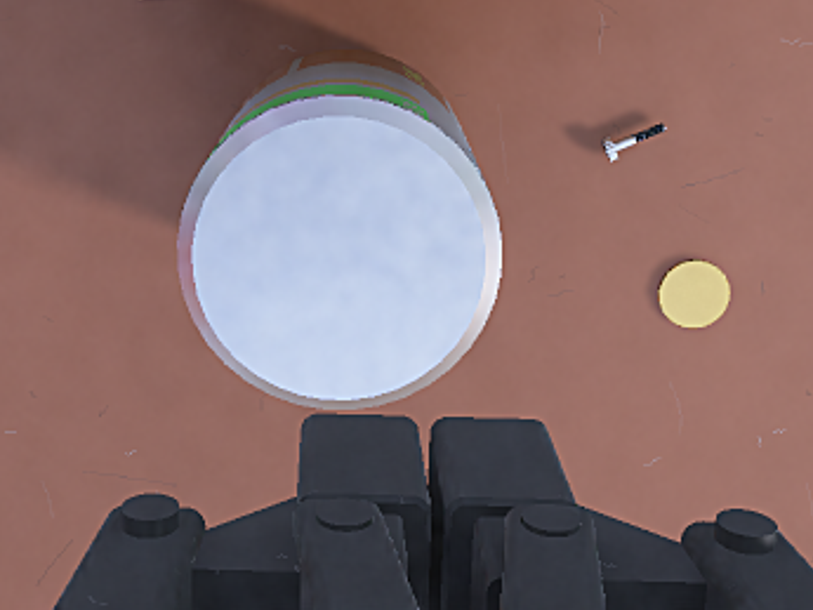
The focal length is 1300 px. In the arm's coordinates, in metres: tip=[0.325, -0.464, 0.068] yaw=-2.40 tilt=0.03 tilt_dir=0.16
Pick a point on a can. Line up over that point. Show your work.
Can: at (340, 234)
Going straight down, the gripper lands at: (390, 175)
Error right in the image ≈ -0.010 m
Error up in the image ≈ -0.014 m
Image right, in the arm's axes = (cos(yaw), sin(yaw)) = (cos(-2.40), sin(-2.40)) = (-0.737, -0.675)
Image up, in the arm's axes = (-sin(yaw), cos(yaw)) = (0.675, -0.737)
Move = error right × image right + error up × image up = -0.010 × (-0.737, -0.675) + (-0.014) × (0.675, -0.737) = (-0.002, 0.017) m
Target = tip + move = (0.325, -0.464) + (-0.002, 0.017) = (0.323, -0.447) m
Length of the move = √((-0.002)² + 0.017²) = 0.017 m
Already lined up (within 0.02 m)? 0.017 < 0.02, so yes
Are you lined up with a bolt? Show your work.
Bolt: at (632, 140)
Going straight down, the gripper lands at: (390, 175)
Error right in the image ≈ 0.075 m
Error up in the image ≈ -0.008 m (measured in the arm's xy plane; from this camera angle, the point appears above the landing spot)
Image right, in the arm's axes = (cos(yaw), sin(yaw)) = (cos(-2.40), sin(-2.40)) = (-0.737, -0.675)
Image up, in the arm's axes = (-sin(yaw), cos(yaw)) = (0.675, -0.737)
Move = error right × image right + error up × image up = 0.075 × (-0.737, -0.675) + (-0.008) × (0.675, -0.737) = (-0.061, -0.045) m
Target = tip + move = (0.325, -0.464) + (-0.061, -0.045) = (0.264, -0.509) m
Length of the move = √((-0.061)² + (-0.045)²) = 0.076 m
Lined up (within 0.02 m)? 0.076 ≥ 0.02, so no
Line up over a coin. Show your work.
Coin: at (693, 293)
Going straight down, the gripper lands at: (390, 175)
Error right in the image ≈ 0.098 m
Error up in the image ≈ -0.056 m
Image right, in the arm's axes = (cos(yaw), sin(yaw)) = (cos(-2.40), sin(-2.40)) = (-0.737, -0.675)
Image up, in the arm's axes = (-sin(yaw), cos(yaw)) = (0.675, -0.737)
Move = error right × image right + error up × image up = 0.098 × (-0.737, -0.675) + (-0.056) × (0.675, -0.737) = (-0.110, -0.025) m
Target = tip + move = (0.325, -0.464) + (-0.110, -0.025) = (0.215, -0.489) m
Length of the move = √((-0.110)² + (-0.025)²) = 0.113 m
Already lined up (within 0.02 m)? 0.113 ≥ 0.02, so no
